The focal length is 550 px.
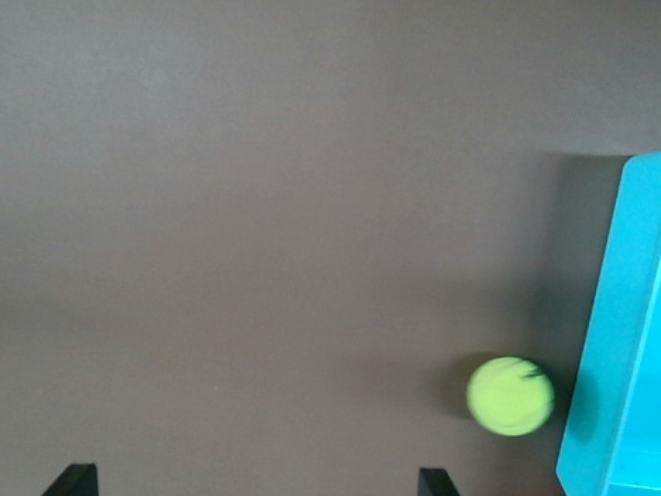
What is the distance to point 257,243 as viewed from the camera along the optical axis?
0.484m

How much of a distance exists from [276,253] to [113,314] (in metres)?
0.165

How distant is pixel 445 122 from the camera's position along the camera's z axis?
465 mm

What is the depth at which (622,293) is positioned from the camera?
1.433ft

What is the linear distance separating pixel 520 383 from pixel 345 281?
0.167m

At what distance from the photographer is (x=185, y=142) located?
18.57 inches

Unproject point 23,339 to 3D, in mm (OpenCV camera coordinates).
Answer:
(-296, 88, 504)

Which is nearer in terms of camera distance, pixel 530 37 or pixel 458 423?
pixel 530 37

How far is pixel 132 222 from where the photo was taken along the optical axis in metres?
0.484

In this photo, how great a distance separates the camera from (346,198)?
0.476m

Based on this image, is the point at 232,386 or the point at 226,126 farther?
the point at 232,386

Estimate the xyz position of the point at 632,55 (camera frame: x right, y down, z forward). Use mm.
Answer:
(238, -152, 453)

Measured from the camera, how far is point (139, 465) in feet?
1.717

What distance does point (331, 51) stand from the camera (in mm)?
458

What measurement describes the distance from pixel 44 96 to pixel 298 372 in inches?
13.10

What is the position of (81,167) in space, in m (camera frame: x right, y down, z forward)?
(-0.222, -0.072, 0.477)

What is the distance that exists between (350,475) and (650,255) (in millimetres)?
322

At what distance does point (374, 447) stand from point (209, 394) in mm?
165

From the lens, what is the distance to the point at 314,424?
1.677 ft

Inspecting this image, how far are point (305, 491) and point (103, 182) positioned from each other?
13.73 inches

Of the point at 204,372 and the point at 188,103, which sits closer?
the point at 188,103
